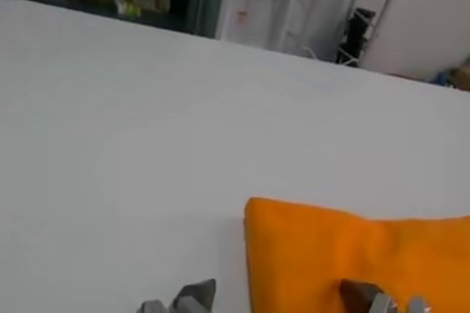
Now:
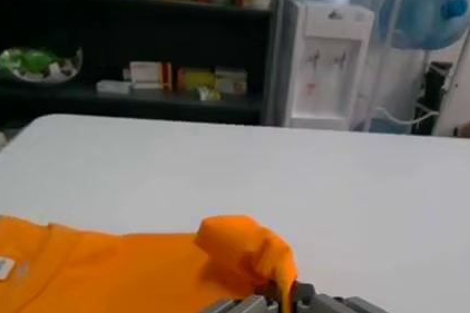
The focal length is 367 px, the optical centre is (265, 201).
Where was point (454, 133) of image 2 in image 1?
hidden
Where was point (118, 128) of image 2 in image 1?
[56, 18]
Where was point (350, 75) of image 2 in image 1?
[283, 8]
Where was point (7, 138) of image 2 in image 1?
out of view
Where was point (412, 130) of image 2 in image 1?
hidden
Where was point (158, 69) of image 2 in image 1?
out of view
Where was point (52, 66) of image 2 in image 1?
out of view
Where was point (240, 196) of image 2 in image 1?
[214, 106]
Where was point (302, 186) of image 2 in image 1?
[273, 103]
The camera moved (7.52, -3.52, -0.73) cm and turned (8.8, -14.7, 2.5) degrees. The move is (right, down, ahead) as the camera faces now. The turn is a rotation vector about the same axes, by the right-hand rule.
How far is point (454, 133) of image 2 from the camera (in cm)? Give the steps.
Match in image 1: hidden, so can't triangulate
Depth by eye ≈ 211.8 cm
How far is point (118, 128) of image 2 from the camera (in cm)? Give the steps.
Match in image 1: (56, 18)
Lens distortion: small
Without the rotation = (56, 18) rotated by (-8.8, 14.7, -2.5) degrees = (169, 104)
Parallax in x = 169 - 118 = 51 px
Pixels from centre = 169 - 265 = -96 px
Depth = (focal length * move right - pixels from centre * move ahead) / parallax = (367 * 7.52 - (-96) * (-0.73)) / 51 = (2759.84 - 70.08) / 51 = 2689.76 / 51 = 52.7 cm
